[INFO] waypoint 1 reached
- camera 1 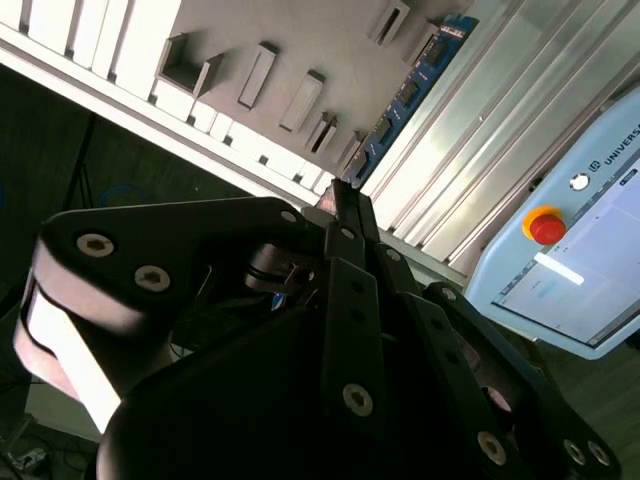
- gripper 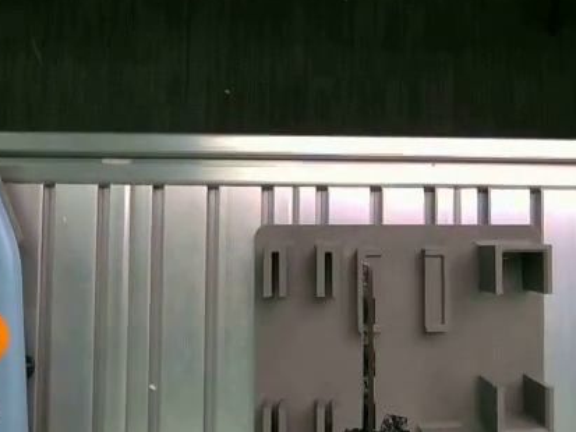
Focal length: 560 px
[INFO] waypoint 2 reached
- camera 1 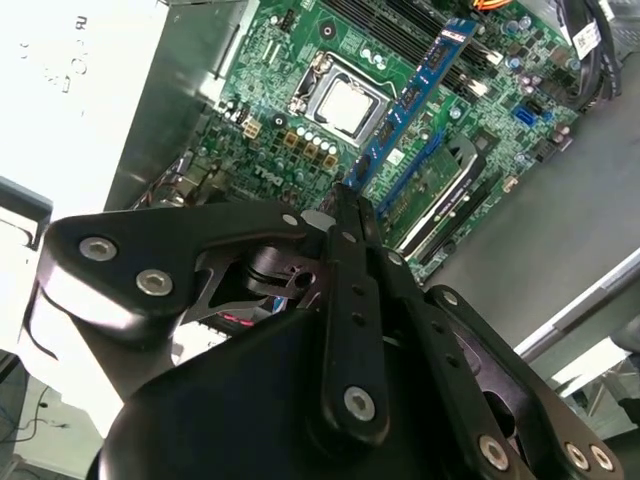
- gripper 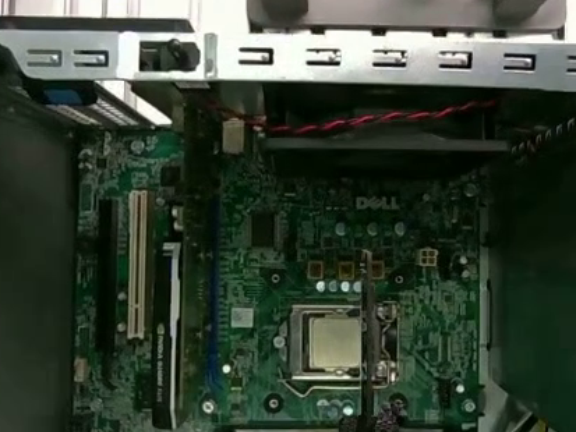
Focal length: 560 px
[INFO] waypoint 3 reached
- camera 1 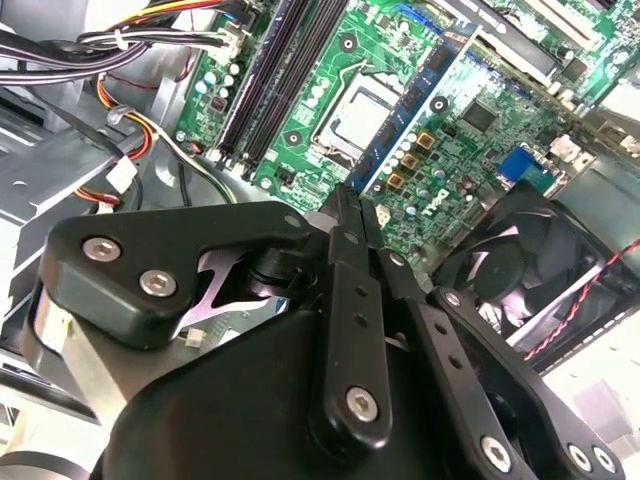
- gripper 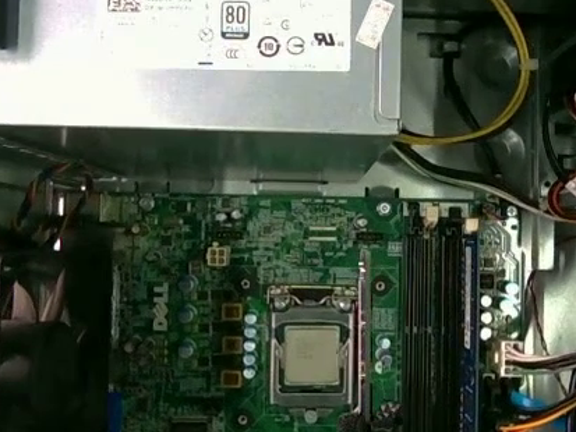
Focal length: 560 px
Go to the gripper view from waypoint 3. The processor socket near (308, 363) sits 11.9 inches from the camera.
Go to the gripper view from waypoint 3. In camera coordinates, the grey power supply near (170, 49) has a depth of 6.8 inches.
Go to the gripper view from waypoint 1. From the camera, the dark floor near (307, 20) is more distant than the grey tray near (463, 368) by 33.8 inches.
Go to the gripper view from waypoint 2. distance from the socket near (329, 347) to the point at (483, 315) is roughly 3.9 inches
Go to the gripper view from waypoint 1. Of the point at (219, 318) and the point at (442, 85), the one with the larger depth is the point at (442, 85).
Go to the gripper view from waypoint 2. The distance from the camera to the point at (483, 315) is 13.2 inches.
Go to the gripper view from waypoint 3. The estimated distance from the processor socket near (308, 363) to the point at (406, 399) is 2.3 inches.
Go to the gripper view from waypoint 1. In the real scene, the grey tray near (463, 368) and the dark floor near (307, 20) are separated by 40.3 inches, point to point.
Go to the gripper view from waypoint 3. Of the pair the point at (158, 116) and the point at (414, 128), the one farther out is the point at (414, 128).
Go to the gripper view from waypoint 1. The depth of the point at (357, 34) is 48.7 inches.
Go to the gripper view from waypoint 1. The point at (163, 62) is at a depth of 49.3 inches.
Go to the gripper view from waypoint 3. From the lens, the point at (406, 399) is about 11.9 inches away.
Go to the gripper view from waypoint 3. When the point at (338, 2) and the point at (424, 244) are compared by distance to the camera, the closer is the point at (338, 2).
